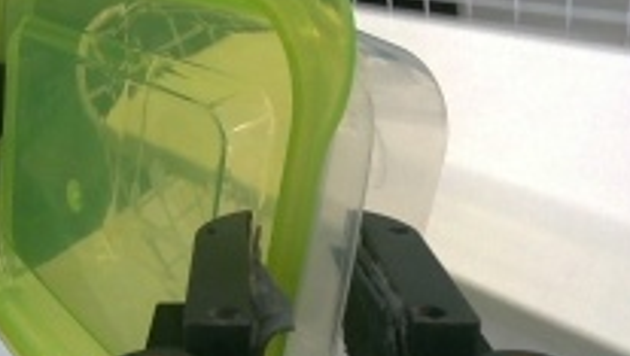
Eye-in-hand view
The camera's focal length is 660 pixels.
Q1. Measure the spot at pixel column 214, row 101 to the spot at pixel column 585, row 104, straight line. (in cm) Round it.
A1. 17 centimetres

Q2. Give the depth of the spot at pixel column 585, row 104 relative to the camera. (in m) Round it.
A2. 0.28 metres

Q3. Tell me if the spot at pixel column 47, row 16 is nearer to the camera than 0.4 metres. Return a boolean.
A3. True

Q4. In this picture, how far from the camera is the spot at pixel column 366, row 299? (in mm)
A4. 87 millimetres

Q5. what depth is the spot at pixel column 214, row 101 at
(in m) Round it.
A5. 0.16 metres

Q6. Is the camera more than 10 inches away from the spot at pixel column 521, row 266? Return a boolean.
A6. False

